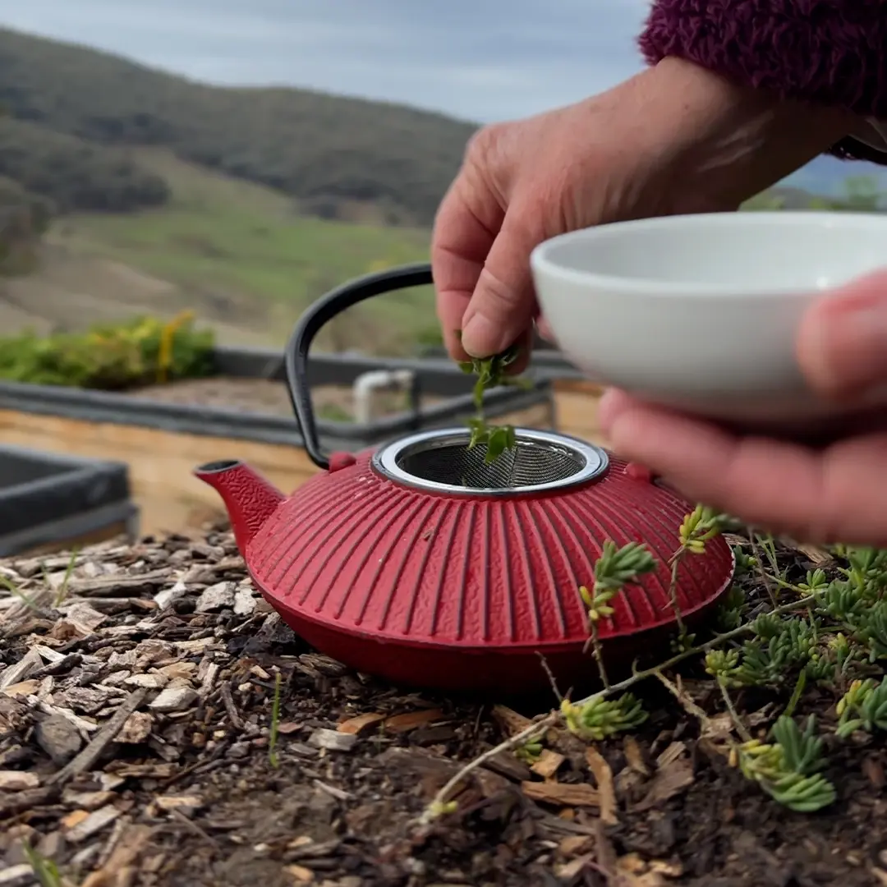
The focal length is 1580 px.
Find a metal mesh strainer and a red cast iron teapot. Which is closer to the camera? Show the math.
Metal mesh strainer: at (496, 476), depth ~ 56.4 cm
Red cast iron teapot: at (457, 544), depth ~ 48.8 cm
Depths: 48.8 < 56.4
Closer to the camera: red cast iron teapot
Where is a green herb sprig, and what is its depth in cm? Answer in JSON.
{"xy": [483, 383], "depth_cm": 51.3}
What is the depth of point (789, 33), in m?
0.469
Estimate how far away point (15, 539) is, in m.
0.762
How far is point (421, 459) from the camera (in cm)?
55.8
